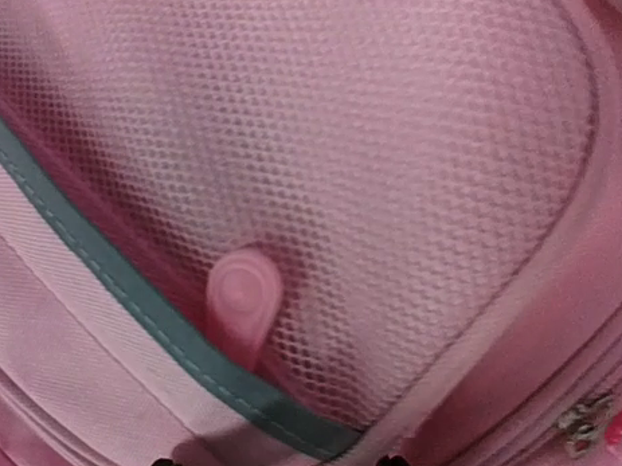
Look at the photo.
In this photo, of point [418, 206] and point [7, 285], the one closer to the camera is point [418, 206].
The grey reflective strip near [87, 239] appears at a camera distance of 3.6 inches.
Point [212, 30] sits 3.5 inches from the camera.
Judging by eye, point [294, 2] is 3.3 inches from the camera.
The camera sees point [552, 106] at a depth of 2.9 inches.
From the viewpoint of this photo, point [55, 98] is 3.9 inches away.
In this image, the depth of point [414, 176] is roughly 3.2 inches.
